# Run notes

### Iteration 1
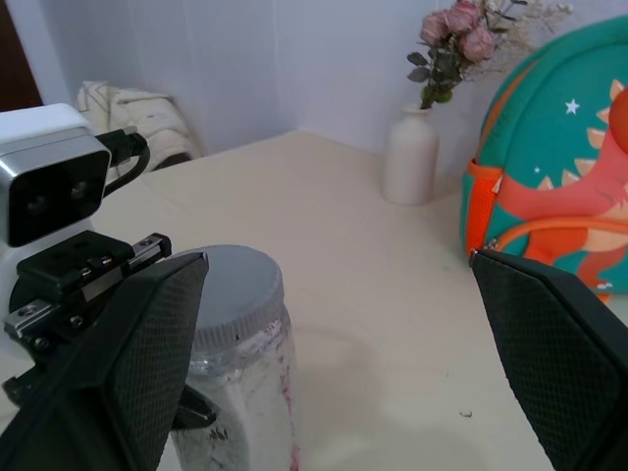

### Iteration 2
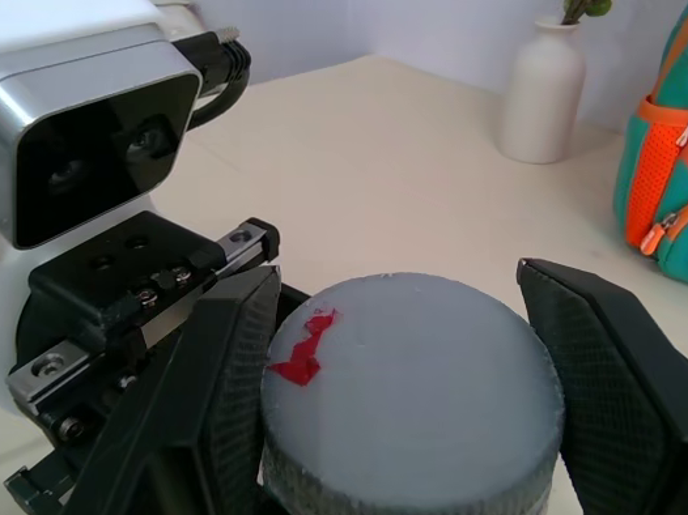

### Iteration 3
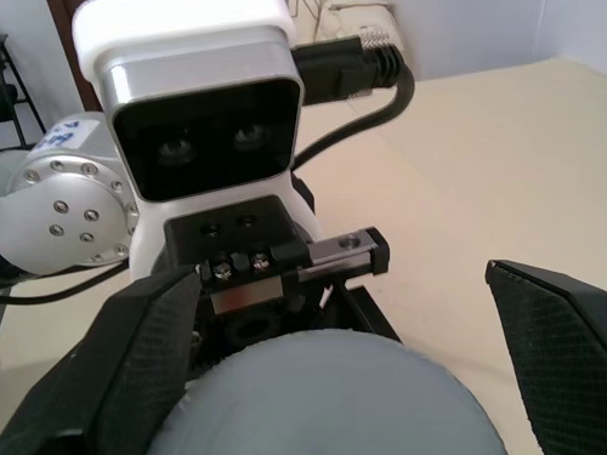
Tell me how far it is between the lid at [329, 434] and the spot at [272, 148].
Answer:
About 7.9 cm
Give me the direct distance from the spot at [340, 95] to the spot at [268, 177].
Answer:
About 3.0 cm
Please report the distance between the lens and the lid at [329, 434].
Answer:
About 6.5 cm
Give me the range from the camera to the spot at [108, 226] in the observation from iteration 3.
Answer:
About 20.3 cm
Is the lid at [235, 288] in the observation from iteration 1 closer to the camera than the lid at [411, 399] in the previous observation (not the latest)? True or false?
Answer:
False
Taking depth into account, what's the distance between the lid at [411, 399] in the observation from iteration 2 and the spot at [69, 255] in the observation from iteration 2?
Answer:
About 9.5 cm
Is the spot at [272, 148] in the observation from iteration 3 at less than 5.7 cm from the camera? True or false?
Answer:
False
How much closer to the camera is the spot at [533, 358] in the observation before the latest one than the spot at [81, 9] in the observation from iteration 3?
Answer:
2.0 cm
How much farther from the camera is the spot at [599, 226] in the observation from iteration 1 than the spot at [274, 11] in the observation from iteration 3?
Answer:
26.3 cm
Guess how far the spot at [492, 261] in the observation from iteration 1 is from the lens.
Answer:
About 9.1 cm
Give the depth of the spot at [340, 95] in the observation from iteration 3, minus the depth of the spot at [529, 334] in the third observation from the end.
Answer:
5.3 cm
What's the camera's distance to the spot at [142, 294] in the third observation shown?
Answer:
About 7.8 cm
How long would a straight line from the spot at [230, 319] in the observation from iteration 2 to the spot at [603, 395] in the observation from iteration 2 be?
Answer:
About 5.3 cm
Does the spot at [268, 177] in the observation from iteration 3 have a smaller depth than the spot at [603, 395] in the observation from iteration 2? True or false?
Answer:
False
